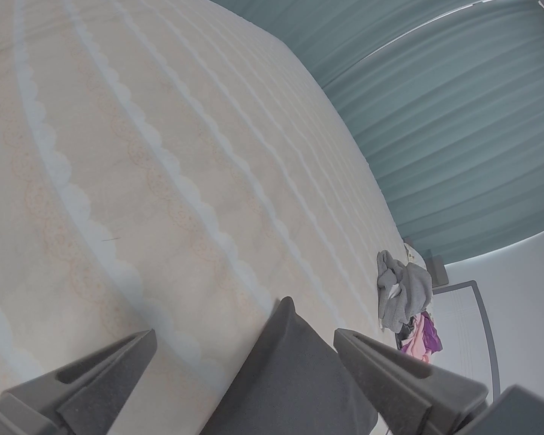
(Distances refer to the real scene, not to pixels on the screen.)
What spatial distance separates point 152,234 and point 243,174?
0.385 feet

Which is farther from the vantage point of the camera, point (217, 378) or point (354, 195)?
point (354, 195)

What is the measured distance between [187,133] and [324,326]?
26.1 cm

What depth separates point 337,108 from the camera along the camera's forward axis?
1.310 m

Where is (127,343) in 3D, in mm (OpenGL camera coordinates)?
(-60, -52, -57)

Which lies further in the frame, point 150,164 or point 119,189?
point 150,164

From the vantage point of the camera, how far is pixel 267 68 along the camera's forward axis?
1.427 ft

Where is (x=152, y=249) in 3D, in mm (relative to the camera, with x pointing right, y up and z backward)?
(-76, -20, -110)

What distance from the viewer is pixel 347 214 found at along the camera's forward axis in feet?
1.350

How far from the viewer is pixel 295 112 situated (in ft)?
1.400

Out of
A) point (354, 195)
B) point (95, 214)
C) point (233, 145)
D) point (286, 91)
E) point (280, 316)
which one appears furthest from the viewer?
point (354, 195)

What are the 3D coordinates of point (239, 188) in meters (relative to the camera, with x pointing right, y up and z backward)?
(-0.031, 0.029, -0.192)

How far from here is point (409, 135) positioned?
117.6 cm

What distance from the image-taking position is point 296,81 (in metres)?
0.618

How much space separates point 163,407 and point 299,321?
133 millimetres

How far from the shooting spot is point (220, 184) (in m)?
0.175

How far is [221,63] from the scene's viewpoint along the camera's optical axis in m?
0.276

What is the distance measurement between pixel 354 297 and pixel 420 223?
1.509m

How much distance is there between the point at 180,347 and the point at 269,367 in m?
0.070

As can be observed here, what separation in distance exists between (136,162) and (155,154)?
0.018m

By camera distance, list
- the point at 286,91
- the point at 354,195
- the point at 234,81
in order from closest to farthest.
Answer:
1. the point at 234,81
2. the point at 286,91
3. the point at 354,195

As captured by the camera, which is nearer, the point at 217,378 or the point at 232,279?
the point at 217,378

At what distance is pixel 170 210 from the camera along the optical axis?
0.427 feet
